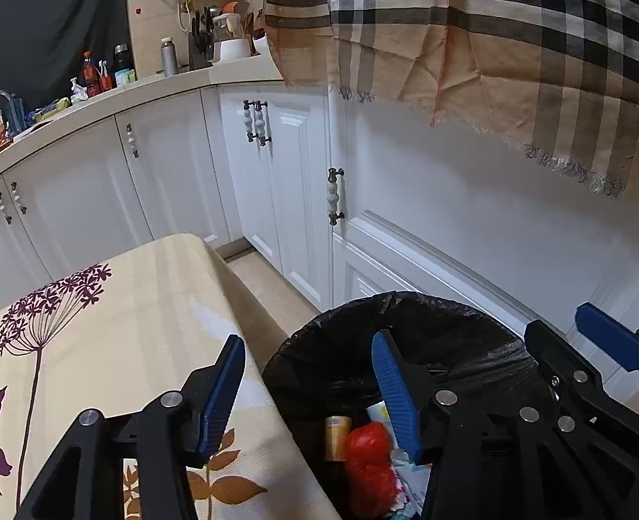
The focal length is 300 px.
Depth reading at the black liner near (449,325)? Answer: Depth: 11.7 inches.
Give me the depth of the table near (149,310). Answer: About 7.8 inches.
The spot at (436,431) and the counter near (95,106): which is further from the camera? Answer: My answer is the counter near (95,106).
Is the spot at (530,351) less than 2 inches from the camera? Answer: No.
